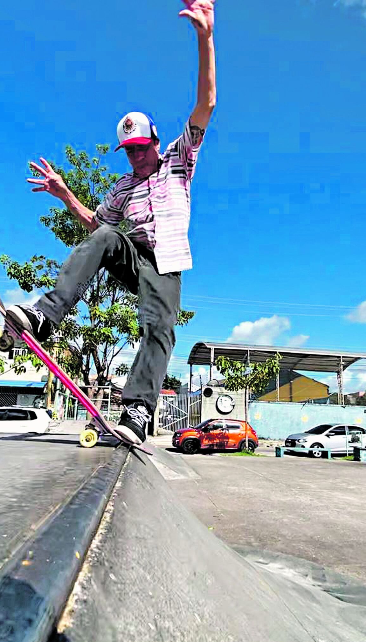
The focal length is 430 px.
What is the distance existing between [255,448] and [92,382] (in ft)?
21.6

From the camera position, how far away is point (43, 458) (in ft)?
4.37

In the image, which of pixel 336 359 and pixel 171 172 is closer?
pixel 171 172

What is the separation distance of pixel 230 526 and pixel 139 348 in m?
1.76

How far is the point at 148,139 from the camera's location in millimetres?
2057

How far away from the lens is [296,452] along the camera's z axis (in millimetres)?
15085

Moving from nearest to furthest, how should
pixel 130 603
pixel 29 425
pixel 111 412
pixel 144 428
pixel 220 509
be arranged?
pixel 130 603, pixel 144 428, pixel 220 509, pixel 111 412, pixel 29 425

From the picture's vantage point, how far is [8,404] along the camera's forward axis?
902 inches

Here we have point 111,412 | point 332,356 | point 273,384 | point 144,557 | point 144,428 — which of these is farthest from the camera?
point 273,384

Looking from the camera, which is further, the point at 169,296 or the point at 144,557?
the point at 169,296

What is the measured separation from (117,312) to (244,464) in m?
5.74

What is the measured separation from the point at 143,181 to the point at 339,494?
4.16 m

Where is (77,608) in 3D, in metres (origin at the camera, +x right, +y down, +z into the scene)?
(-0.10, 0.28, 0.40)

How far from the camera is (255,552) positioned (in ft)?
7.13

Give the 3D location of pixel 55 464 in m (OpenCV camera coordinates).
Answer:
(-0.35, 0.40, 1.16)

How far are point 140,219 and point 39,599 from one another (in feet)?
6.13

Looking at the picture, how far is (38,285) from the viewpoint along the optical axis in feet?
41.4

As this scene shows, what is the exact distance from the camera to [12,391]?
75.1 ft

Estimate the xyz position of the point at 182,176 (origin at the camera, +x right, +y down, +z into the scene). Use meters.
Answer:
(0.00, -0.68, 2.04)

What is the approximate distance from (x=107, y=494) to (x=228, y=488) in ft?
14.3

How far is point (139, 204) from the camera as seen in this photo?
2107mm

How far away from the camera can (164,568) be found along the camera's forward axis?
636 mm

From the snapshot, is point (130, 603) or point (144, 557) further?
point (144, 557)
